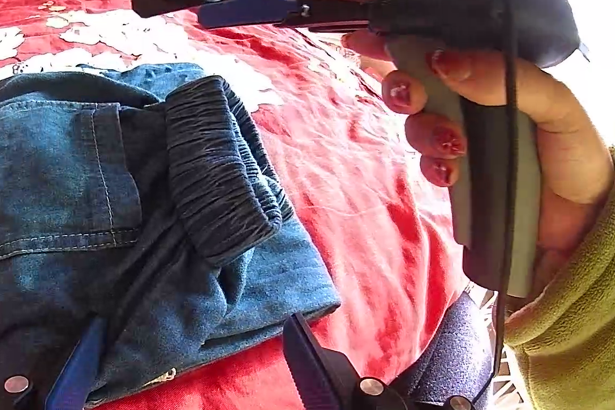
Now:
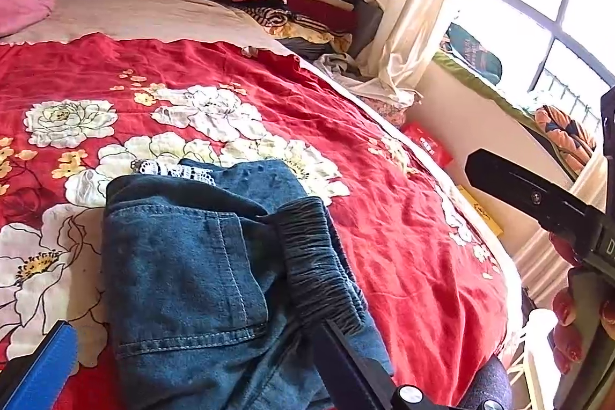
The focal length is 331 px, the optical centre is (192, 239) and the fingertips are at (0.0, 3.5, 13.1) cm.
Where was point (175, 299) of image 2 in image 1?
[24, 194]
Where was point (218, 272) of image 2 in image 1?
[81, 163]
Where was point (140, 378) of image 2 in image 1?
out of view
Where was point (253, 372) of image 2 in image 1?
[122, 296]
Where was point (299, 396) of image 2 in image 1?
[185, 331]
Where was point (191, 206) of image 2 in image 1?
[68, 100]
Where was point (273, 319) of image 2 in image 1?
[148, 221]
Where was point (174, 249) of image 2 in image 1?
[32, 139]
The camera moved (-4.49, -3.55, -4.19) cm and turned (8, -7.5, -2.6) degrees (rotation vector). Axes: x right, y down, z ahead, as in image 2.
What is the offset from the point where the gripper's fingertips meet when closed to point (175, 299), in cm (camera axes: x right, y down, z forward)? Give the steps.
Same point in image 1: (24, 194)
Lens distortion: too large to triangulate
Depth by eye ≈ 17.9 cm
Right of the camera = (x - centre x) × depth / focal length = (175 - 192) × 17.9 / 331 = -0.9 cm
Down from the camera = (y - centre y) × depth / focal length = (299 - 239) × 17.9 / 331 = 3.2 cm
Offset = (right, down, depth) - fingertips = (-0.9, 3.2, 17.9) - (0.0, 3.5, 13.1) = (-0.9, -0.3, 4.8) cm
Between the fingers? no
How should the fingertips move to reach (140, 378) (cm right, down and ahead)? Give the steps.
Same point in image 1: out of view, so can't triangulate
Depth by eye ≈ 15.9 cm
Right of the camera ≈ -2.7 cm
Down from the camera ≈ 7.1 cm
Offset = (right, down, depth) - fingertips = (-2.7, 7.1, 15.9) - (0.0, 3.5, 13.1) = (-2.7, 3.6, 2.8) cm
Between the fingers? no
